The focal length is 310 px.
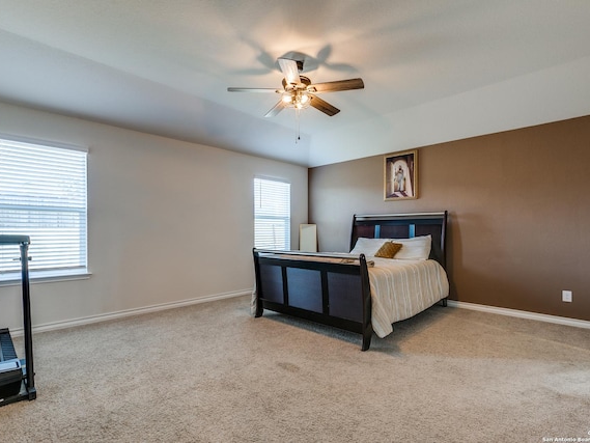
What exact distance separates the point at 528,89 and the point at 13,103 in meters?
5.57

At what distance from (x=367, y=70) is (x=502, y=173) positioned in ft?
7.90

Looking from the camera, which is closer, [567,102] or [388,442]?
[388,442]

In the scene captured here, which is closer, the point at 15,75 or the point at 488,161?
the point at 15,75

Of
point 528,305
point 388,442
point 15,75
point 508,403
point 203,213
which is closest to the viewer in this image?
point 388,442

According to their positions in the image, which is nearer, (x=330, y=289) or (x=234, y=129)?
(x=330, y=289)

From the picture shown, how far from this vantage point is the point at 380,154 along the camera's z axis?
17.6 ft

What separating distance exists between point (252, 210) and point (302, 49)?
3.15 metres

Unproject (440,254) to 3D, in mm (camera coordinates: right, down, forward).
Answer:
(2106, 481, 4504)

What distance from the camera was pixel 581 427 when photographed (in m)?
1.76

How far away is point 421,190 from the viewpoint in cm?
489

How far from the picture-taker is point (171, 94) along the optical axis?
12.1 feet

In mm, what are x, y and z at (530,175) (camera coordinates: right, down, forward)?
(2984, -578, 3920)

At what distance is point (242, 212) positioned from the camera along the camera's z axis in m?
5.43

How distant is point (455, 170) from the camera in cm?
454

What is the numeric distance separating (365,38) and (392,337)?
113 inches

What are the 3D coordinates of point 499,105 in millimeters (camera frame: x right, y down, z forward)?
(2468, -1402, 3740)

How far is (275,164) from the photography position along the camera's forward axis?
5.96 metres

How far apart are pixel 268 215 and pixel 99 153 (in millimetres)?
2824

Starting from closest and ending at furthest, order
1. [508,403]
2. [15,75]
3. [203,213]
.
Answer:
[508,403] < [15,75] < [203,213]

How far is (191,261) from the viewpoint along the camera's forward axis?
189 inches

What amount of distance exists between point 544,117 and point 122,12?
14.9 ft

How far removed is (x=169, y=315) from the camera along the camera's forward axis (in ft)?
13.6
